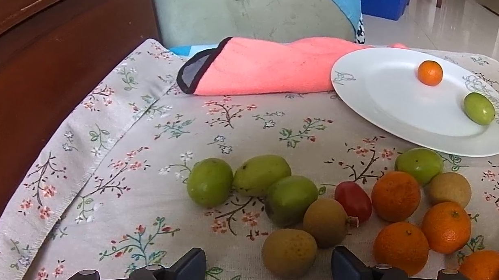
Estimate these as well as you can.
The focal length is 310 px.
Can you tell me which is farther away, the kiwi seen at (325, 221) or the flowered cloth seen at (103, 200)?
The flowered cloth.
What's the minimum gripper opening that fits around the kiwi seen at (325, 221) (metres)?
0.03 meters.
